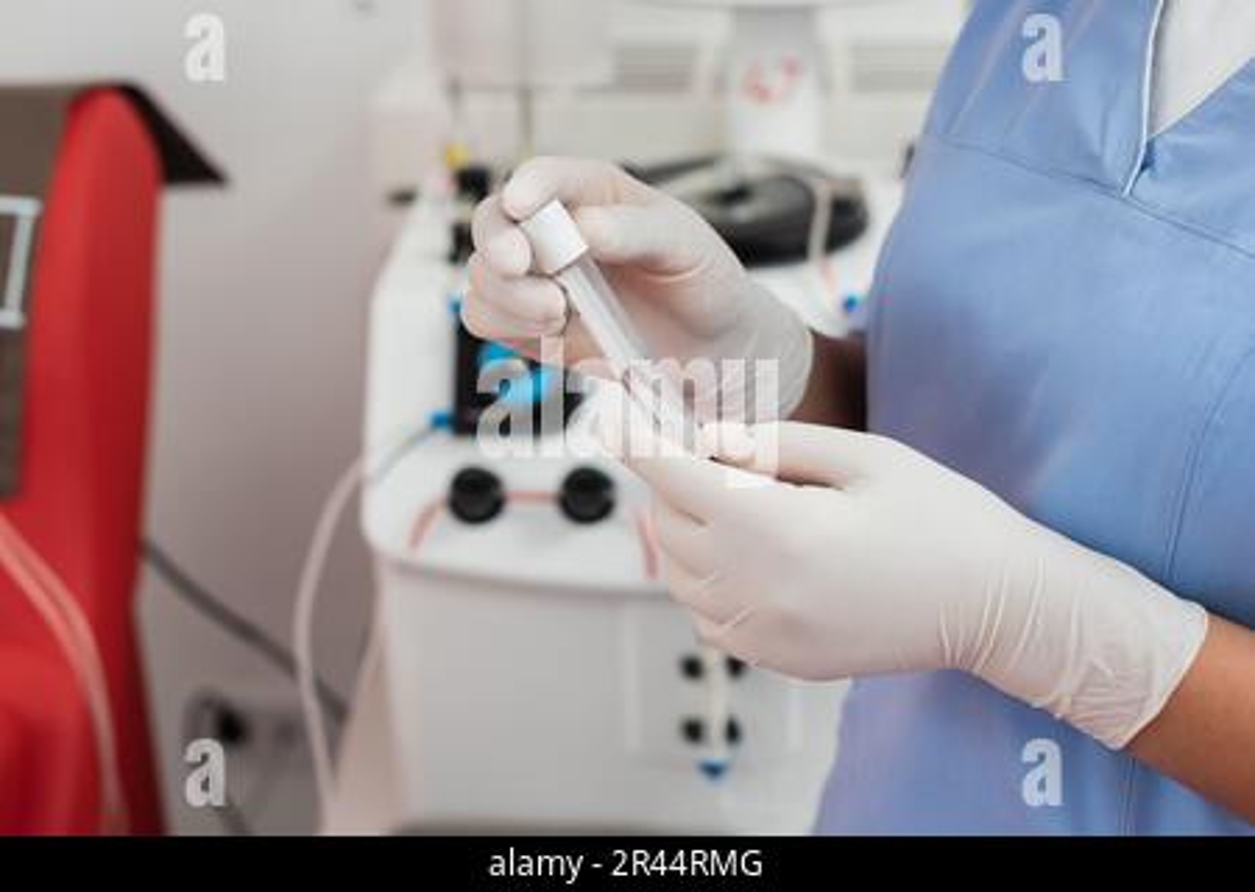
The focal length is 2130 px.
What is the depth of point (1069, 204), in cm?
77.9
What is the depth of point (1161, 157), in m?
0.76
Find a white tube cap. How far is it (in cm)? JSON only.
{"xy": [553, 238], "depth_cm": 72.9}
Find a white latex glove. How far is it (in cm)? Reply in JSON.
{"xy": [910, 578], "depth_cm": 73.4}
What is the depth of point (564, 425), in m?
1.05
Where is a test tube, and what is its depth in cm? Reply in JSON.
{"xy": [606, 321], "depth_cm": 74.8}
